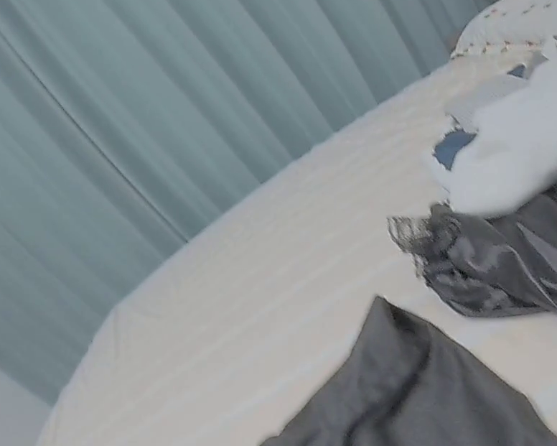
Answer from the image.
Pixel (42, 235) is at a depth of 175.3 cm.
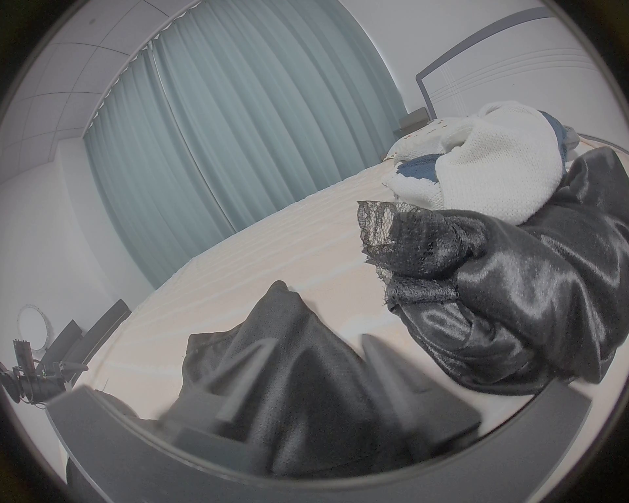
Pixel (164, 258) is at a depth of 155.0 cm.
